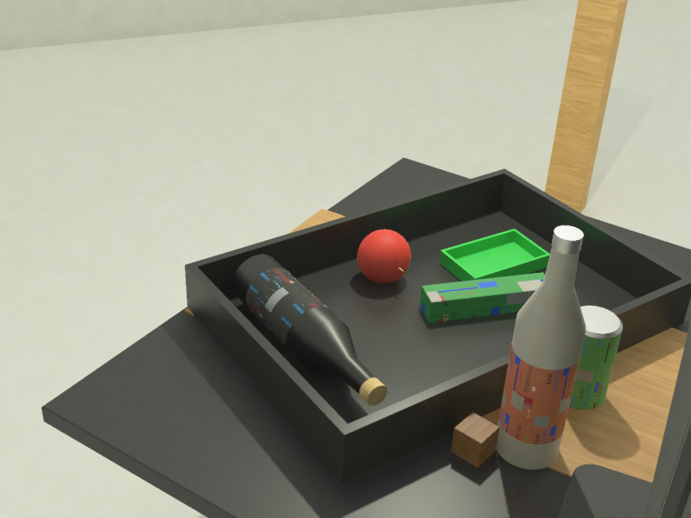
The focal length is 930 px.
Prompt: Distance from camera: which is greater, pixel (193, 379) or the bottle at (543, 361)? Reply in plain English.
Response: Of the pair pixel (193, 379) and the bottle at (543, 361), the one farther out is pixel (193, 379).

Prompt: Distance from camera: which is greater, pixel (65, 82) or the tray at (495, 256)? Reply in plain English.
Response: Of the pair pixel (65, 82) and the tray at (495, 256), the one farther out is pixel (65, 82).

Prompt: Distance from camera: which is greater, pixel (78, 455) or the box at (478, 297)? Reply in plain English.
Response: Of the pair pixel (78, 455) and the box at (478, 297), the one farther out is pixel (78, 455).

